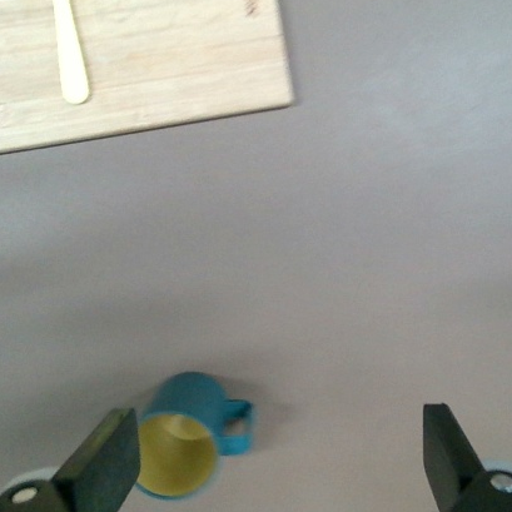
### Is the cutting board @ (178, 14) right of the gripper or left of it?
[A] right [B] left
B

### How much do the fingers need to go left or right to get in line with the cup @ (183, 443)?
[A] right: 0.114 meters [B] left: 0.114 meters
B

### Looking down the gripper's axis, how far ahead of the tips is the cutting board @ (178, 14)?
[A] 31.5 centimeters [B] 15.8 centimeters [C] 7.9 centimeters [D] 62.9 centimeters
A

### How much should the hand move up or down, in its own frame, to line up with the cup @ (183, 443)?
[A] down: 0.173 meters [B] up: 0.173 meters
A

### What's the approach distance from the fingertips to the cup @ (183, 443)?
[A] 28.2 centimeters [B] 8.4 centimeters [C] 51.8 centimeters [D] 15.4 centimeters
A

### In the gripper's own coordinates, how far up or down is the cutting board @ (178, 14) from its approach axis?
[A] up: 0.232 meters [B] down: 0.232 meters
A

